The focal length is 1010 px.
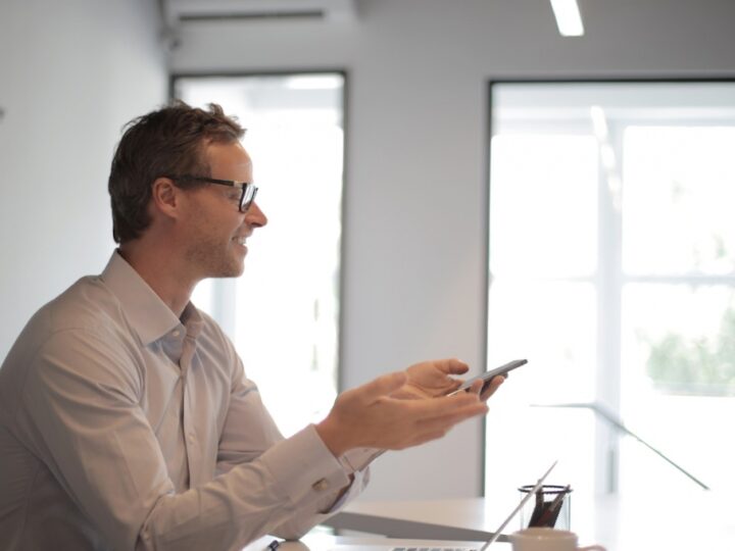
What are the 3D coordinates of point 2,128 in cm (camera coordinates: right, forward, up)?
(-140, 386, 57)

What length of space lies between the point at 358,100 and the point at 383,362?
1.37 meters

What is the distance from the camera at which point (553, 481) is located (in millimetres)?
5031

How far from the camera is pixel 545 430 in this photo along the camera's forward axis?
6.85 meters

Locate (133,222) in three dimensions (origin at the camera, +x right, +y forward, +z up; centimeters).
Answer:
(-48, 207, 11)

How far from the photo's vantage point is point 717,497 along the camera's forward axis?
2889 mm

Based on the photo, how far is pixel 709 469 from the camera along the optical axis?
6738mm

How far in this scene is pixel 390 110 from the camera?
5.22 metres

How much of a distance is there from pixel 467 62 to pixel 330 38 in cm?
73

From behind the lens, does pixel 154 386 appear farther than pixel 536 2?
No

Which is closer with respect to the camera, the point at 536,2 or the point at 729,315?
the point at 536,2

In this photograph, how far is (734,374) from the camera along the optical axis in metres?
6.60

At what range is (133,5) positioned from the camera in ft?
16.5

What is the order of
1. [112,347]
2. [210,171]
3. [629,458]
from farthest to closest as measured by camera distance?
[629,458] > [210,171] > [112,347]

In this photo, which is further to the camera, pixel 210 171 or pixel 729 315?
pixel 729 315

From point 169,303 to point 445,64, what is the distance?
11.3 feet

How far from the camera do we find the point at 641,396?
7.08 meters

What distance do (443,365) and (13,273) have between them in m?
2.55

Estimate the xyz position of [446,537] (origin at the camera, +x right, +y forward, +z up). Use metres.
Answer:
(0.18, 2.31, -0.60)

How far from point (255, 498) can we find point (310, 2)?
397 cm

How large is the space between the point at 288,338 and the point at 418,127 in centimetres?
139

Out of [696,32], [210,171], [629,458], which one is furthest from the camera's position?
[629,458]

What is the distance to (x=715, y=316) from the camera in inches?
270
